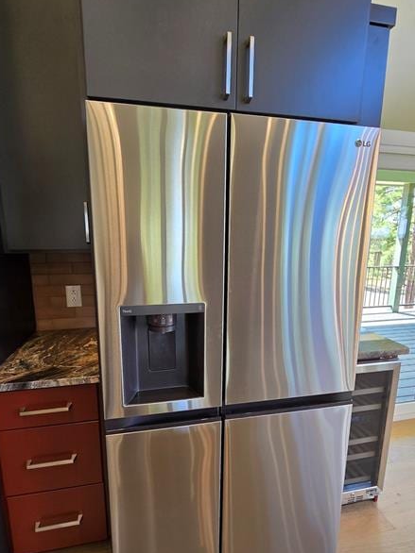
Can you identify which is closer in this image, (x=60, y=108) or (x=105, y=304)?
(x=105, y=304)

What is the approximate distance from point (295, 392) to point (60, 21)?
1.69 m

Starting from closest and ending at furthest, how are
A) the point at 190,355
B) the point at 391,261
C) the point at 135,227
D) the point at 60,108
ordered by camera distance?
1. the point at 135,227
2. the point at 190,355
3. the point at 60,108
4. the point at 391,261

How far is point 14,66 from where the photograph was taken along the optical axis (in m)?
1.23

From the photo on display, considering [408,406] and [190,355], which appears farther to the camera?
[408,406]

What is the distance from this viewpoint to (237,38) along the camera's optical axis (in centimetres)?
94

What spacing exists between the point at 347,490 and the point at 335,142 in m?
1.82

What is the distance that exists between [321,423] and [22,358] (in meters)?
1.32

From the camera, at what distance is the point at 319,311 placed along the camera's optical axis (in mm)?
1096

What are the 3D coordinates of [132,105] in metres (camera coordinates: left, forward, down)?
(0.21, 0.87, -0.47)

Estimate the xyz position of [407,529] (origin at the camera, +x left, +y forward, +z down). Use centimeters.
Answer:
(-106, 158, 135)

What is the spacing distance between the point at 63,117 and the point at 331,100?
1.04m

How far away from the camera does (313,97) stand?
1024mm

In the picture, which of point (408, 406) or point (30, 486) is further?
point (408, 406)

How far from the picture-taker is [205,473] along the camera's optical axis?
108 cm

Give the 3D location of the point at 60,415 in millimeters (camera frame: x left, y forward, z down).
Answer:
(616, 1251, 588)

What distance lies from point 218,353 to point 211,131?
699 millimetres

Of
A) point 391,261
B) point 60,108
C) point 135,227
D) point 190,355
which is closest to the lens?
point 135,227

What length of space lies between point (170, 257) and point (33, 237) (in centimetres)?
77

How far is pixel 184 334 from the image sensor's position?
3.58 ft

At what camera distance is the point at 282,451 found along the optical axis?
1.14 metres

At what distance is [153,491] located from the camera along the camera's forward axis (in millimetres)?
1032

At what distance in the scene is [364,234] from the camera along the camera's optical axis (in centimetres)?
110
